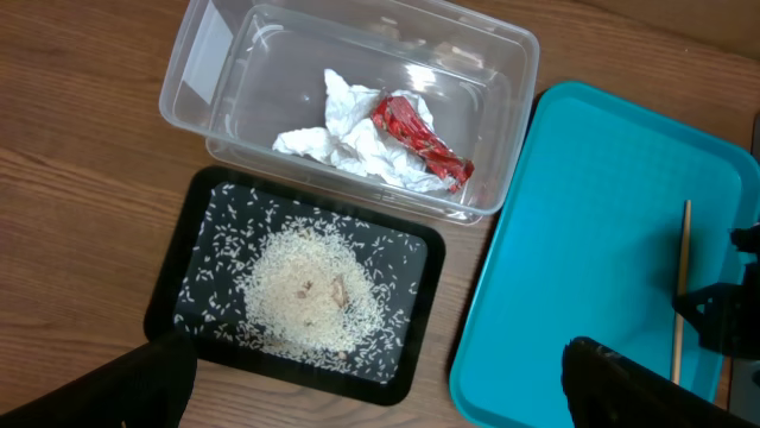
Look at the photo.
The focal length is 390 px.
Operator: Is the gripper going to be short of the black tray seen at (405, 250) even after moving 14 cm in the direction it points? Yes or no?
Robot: Yes
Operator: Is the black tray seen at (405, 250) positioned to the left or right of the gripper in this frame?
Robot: Aligning the TCP with the black tray seen at (405, 250) requires a shift to the right.
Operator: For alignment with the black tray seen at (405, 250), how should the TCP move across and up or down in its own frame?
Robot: In gripper coordinates, pointing the fingers straight at the black tray seen at (405, 250) calls for a shift of 2.7 cm to the right and 15.6 cm down.
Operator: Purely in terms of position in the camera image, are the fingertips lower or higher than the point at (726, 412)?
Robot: The fingertips are higher in the camera image.
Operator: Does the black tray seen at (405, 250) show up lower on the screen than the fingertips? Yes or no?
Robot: No.
